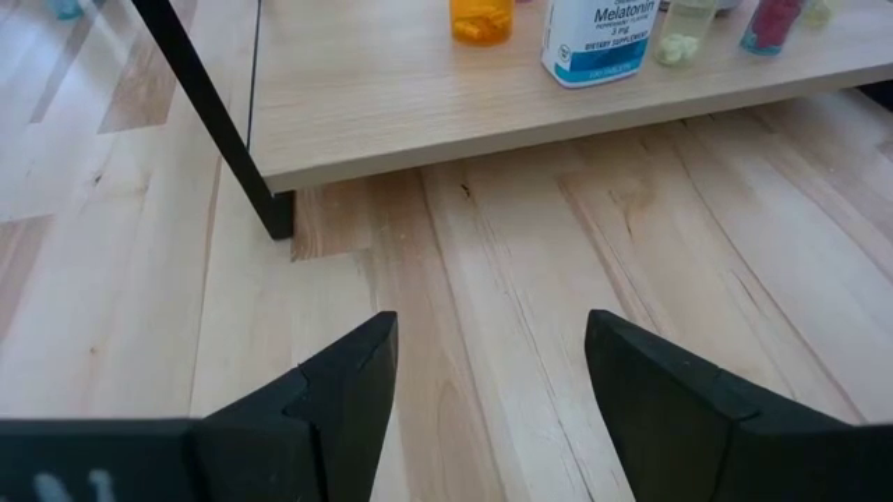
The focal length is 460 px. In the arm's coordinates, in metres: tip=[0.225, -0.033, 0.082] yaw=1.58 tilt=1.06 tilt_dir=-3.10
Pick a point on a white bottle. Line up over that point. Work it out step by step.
White bottle: at (596, 35)
Where the gripper would land: (497, 451)
Gap right in the image ≈ 0.056 m
Gap up in the image ≈ 0.164 m
Image right, in the arm's axes = (cos(yaw), sin(yaw)) = (cos(1.58), sin(1.58)) = (-0.009, 1.000)
Image up, in the arm's axes = (-sin(yaw), cos(yaw)) = (-1.000, -0.009)
Move = gap right × image right + gap up × image up = 0.056 × (-0.009, 1.000) + 0.164 × (-1.000, -0.009) = (-0.165, 0.055) m
New position = tip + move = (0.225, -0.033) + (-0.165, 0.055) = (0.060, 0.022) m
Distance to move = √((-0.165)² + 0.055²) = 0.174 m
Lined up already (within 0.02 m)? 0.174 ≥ 0.02, so no
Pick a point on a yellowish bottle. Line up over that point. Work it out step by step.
Yellowish bottle: at (489, 21)
Where the gripper would land: (497, 451)
Gap right in the image ≈ 0.006 m
Gap up in the image ≈ 0.221 m
Image right, in the arm's axes = (cos(yaw), sin(yaw)) = (cos(1.58), sin(1.58)) = (-0.009, 1.000)
Image up, in the arm's axes = (-sin(yaw), cos(yaw)) = (-1.000, -0.009)
Move = gap right × image right + gap up × image up = 0.006 × (-0.009, 1.000) + 0.221 × (-1.000, -0.009) = (-0.221, 0.004) m
New position = tip + move = (0.225, -0.033) + (-0.221, 0.004) = (0.004, -0.029) m
Distance to move = √((-0.221)² + 0.004²) = 0.221 m
Lined up already (within 0.02 m)? 0.221 ≥ 0.02, so no
